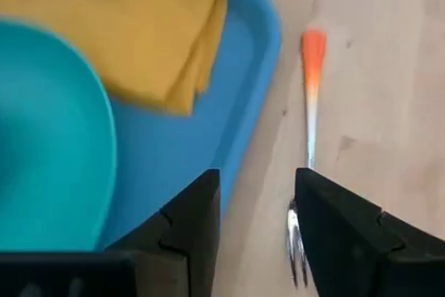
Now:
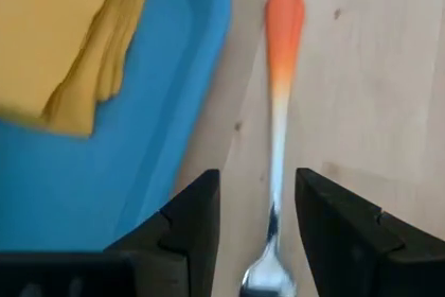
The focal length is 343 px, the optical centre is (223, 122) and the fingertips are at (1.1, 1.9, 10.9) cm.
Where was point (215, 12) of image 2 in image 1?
[270, 40]
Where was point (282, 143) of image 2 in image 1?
[314, 125]
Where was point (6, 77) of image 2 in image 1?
[142, 77]
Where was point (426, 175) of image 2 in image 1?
[409, 143]
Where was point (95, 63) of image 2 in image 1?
[195, 69]
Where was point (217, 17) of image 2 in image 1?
[273, 45]
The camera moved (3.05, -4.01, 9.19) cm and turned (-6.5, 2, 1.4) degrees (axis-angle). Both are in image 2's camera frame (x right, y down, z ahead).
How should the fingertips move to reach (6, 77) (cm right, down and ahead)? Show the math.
Match in image 1: (142, 77)
Lens distortion: small
Corrected for the turn = (142, 77) rotated by (6.5, -2, -1.4) degrees = (126, 38)
Disparity in x = 126 − 6 = 120 px
Pixels from centre = 126 − 223 = -97 px
Depth = (focal length × move right − pixels from centre × move ahead) / disparity = (343 × 3.05 − (-97) × 9.19) / 120 = (1046.15 − (-891.43)) / 120 = 1937.58 / 120 = 16.1 cm
Right of the camera = (x − centre x) × depth / focal length = (6 − 223) × 16.1 / 343 = -10.2 cm
Down from the camera = (y − centre y) × depth / focal length = (77 − 122) × 16.1 / 343 = -2.1 cm
From the fingertips = (right, down, depth) − fingertips = (-10.2, -2.1, 16.1) − (1.1, 1.9, 10.9) = (-11.3, -4.0, 5.2) cm
Would closing now pinch that exact spot? no
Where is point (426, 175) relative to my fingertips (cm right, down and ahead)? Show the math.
Match in image 1: (409, 143)
Lens distortion: small
Corrected for the turn = (409, 143) rotated by (6.5, -2, -1.4) degrees = (394, 100)
Disparity in y = 100 − 175 = -75 px
Pixels from centre = 100 − 122 = -22 px
Depth = (focal length × move down − pixels from centre × move ahead) / disparity = (343 × (-4.01) − (-22) × 9.19) / (-75) = (-1375.43 − (-202.18)) / (-75) = -1173.25 / (-75) = 15.6 cm
Right of the camera = (x − centre x) × depth / focal length = (426 − 223) × 15.6 / 343 = 9.2 cm
Down from the camera = (y − centre y) × depth / focal length = (175 − 122) × 15.6 / 343 = 2.4 cm
From the fingertips = (right, down, depth) − fingertips = (9.2, 2.4, 15.6) − (1.1, 1.9, 10.9) = (8.1, 0.5, 4.7) cm
Would closing now pinch that exact spot? no
